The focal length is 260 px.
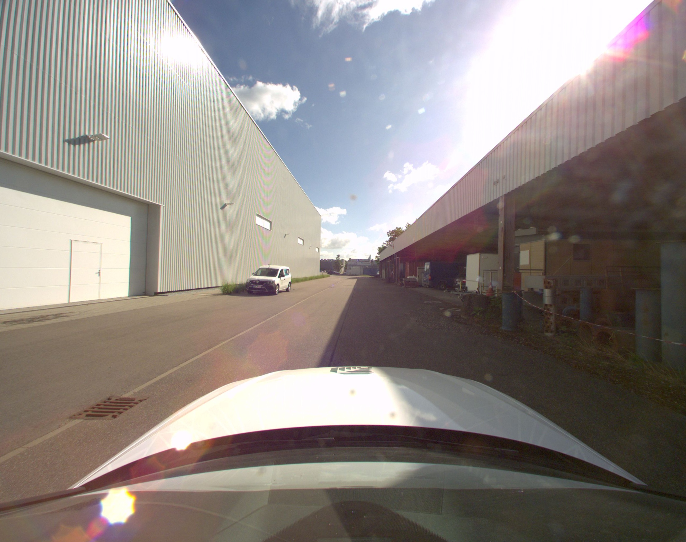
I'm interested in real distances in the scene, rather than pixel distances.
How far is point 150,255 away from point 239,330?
907 cm

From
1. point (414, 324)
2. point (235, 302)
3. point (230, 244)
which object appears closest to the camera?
point (414, 324)

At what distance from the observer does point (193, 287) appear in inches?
599

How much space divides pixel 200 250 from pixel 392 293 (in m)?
12.6

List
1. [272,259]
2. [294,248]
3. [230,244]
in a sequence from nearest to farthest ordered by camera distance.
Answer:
[230,244], [272,259], [294,248]

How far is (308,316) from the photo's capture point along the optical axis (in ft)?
29.0

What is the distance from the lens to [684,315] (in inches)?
162

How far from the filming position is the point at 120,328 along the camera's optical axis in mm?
6482

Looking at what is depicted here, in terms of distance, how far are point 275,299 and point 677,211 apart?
20.4 meters

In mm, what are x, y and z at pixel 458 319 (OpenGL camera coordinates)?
(3400, -1505, -7908)

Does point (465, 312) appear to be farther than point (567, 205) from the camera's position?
No

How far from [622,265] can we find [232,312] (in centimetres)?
1162

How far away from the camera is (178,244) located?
1389 cm

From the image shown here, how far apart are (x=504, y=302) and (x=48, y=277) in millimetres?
14267

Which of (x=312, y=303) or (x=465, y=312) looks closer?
(x=465, y=312)

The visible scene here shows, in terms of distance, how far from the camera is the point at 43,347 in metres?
4.71

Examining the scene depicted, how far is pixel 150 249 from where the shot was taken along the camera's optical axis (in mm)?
12525

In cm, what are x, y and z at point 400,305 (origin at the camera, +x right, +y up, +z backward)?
(236, -160, -1159)

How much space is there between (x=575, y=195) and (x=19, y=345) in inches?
741

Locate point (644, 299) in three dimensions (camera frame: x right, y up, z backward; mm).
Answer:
(5008, -509, -4341)

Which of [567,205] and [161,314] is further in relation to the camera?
[567,205]

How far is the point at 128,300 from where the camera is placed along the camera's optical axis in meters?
10.8

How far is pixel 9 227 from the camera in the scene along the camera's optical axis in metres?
7.69
